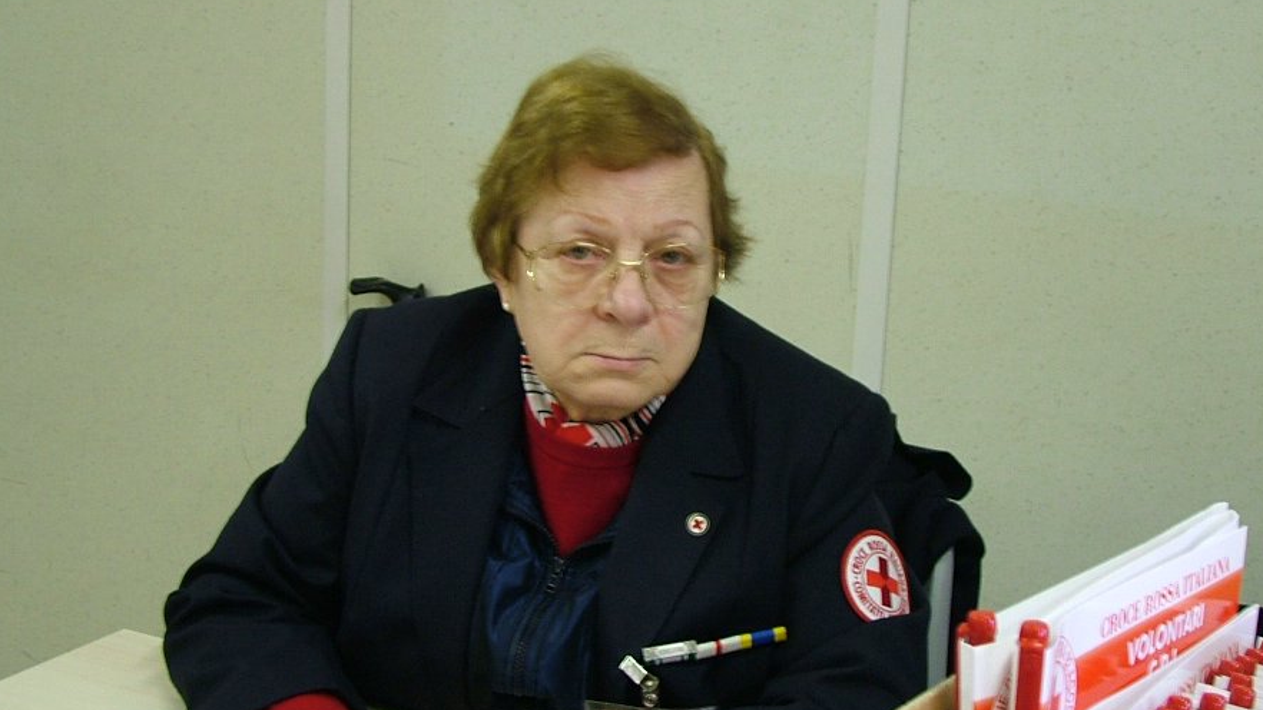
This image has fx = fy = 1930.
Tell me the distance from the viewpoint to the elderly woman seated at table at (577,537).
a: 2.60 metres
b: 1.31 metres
b: 1.31 metres
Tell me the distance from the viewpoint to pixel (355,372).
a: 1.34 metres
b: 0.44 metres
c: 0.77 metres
a: 1.34 metres
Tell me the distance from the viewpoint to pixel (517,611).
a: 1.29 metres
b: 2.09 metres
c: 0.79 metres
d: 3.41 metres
a: 1.29 metres
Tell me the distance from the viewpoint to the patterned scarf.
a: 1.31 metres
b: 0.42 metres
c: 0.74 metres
a: 1.31 metres
